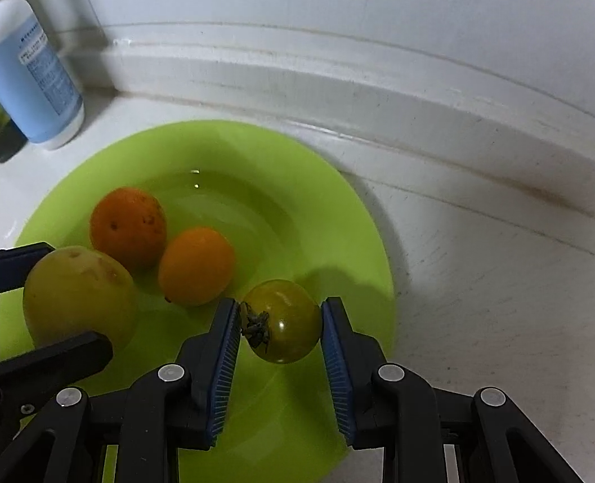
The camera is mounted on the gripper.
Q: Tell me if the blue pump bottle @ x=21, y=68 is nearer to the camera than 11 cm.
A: no
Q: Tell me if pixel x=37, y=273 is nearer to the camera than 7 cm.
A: no
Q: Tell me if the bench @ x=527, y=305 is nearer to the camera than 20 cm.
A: yes
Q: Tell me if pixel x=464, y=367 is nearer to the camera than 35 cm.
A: yes
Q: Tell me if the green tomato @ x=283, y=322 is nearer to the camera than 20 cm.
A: yes
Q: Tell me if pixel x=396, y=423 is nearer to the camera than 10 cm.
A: yes
